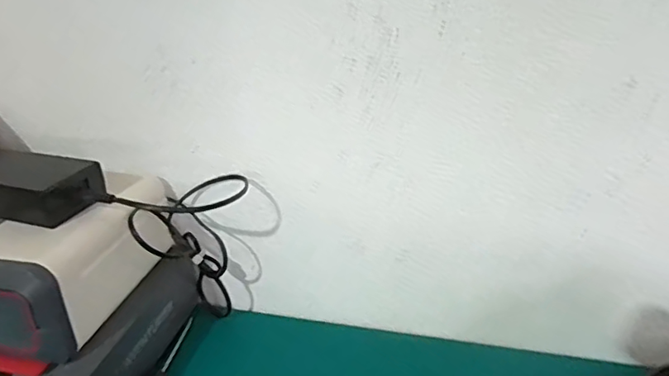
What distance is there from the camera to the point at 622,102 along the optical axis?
444 millimetres

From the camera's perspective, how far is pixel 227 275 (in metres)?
0.611

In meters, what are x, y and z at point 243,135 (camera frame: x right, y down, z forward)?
(-0.093, -0.053, 0.552)

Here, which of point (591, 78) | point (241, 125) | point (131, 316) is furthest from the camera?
point (241, 125)

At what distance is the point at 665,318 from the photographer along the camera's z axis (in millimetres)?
517

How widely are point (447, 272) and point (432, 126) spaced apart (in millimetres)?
155

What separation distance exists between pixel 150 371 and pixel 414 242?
0.283 m

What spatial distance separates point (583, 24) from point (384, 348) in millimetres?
376

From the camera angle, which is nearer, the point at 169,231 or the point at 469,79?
the point at 469,79

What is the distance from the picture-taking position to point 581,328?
53.3cm

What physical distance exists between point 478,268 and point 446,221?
0.194 feet

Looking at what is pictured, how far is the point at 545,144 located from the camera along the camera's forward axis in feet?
1.556

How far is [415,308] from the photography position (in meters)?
0.580

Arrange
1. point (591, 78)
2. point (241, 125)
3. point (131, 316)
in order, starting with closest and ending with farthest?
point (591, 78)
point (131, 316)
point (241, 125)

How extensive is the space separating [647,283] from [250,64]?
0.418 m

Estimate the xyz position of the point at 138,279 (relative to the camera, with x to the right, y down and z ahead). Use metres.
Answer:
(-0.195, 0.091, 0.536)

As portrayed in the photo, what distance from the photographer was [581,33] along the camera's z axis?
436mm

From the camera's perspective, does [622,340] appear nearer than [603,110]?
No

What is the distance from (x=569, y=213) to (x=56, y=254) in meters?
0.439

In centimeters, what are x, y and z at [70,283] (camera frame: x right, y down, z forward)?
(-21.4, 7.8, 43.6)

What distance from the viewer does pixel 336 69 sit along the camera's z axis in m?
0.491

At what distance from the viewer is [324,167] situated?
53.3 centimetres

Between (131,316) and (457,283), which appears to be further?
(457,283)
